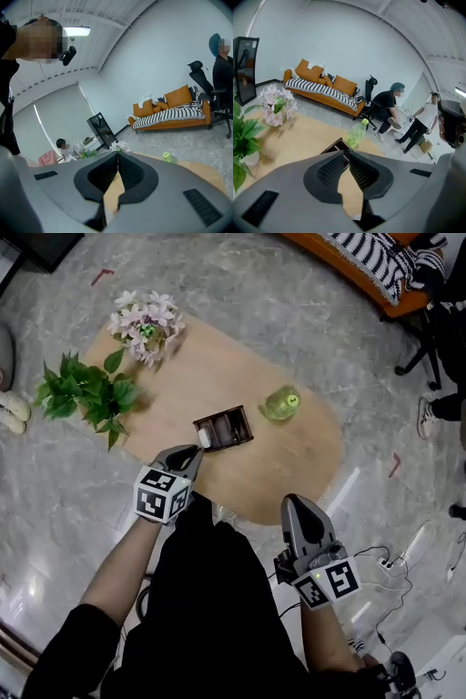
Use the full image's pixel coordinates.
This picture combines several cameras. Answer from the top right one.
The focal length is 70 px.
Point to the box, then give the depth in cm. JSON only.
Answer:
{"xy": [335, 144], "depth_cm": 25.5}

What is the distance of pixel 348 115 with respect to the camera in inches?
66.02

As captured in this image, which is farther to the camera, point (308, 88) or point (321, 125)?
point (308, 88)

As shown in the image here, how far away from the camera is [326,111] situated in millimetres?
1359

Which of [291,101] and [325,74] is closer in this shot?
[291,101]

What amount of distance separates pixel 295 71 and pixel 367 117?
1.890m

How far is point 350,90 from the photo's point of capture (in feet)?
5.155

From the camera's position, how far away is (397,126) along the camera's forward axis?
1.093 metres

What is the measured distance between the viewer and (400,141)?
1.855 metres

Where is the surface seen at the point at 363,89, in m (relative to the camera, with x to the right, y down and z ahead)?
(0.375, -0.729, 1.776)

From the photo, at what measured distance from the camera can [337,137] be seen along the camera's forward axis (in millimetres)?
429

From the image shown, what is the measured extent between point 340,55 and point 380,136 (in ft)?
6.876

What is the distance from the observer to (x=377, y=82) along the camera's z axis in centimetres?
164.3

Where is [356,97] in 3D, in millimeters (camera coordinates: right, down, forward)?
(166, -453, 1577)

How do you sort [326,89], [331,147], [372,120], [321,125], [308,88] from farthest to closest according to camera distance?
[372,120] → [326,89] → [308,88] → [321,125] → [331,147]

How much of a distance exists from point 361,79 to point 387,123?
4.001 ft

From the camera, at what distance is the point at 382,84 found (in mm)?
1718

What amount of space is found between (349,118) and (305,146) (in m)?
1.304
